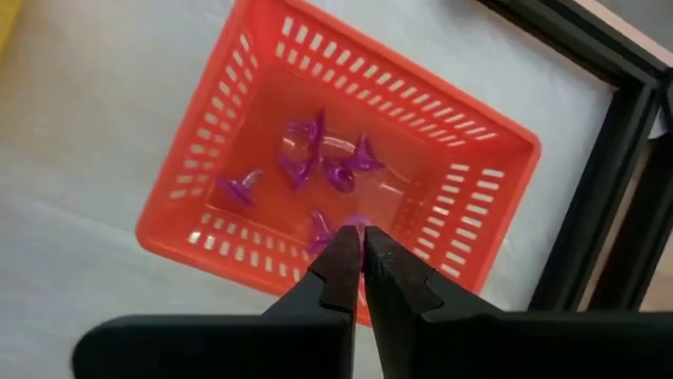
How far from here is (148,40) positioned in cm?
17.3

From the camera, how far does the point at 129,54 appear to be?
171 millimetres

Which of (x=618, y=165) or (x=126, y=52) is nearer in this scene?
(x=126, y=52)

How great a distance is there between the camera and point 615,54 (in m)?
0.225

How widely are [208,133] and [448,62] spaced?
5.98 inches

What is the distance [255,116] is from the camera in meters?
0.185

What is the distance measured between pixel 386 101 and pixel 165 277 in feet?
0.502

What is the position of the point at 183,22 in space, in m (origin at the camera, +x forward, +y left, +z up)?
(0.176, 0.078, 0.086)

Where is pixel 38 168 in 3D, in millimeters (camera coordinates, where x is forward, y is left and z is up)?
(167, 147, 9)

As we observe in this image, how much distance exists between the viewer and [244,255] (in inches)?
6.08

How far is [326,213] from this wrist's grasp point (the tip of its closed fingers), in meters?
0.092

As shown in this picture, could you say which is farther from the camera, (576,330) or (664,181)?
(664,181)

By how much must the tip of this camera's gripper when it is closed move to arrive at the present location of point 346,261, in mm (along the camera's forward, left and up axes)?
(-30, 8, 1)

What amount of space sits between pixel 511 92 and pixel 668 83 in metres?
0.109

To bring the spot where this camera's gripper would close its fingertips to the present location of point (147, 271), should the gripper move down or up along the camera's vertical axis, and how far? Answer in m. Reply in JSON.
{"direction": "down", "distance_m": 0.026}

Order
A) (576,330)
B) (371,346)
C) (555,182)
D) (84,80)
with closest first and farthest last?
(576,330)
(84,80)
(371,346)
(555,182)

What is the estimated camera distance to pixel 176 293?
0.188 m

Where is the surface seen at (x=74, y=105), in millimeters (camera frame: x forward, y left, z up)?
(168, 130, 41)

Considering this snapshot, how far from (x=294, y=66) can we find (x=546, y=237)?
209 millimetres

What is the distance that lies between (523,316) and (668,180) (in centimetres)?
30.4

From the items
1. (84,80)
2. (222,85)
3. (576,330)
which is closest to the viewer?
(576,330)

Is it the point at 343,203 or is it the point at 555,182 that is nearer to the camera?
the point at 343,203

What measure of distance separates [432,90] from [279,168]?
0.090 m

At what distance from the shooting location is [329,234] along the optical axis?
0.660ft

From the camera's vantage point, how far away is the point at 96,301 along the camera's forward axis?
0.587 ft

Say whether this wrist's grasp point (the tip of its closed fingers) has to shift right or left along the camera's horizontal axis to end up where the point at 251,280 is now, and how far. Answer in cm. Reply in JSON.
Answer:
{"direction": "left", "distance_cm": 4.5}

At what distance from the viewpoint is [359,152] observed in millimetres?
200
